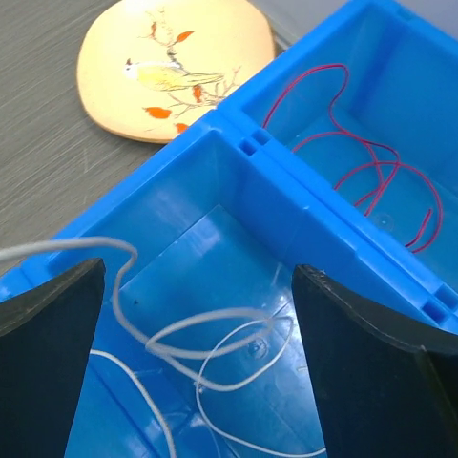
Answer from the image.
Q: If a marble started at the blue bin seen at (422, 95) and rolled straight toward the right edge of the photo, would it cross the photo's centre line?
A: no
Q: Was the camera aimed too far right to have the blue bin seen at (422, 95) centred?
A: no
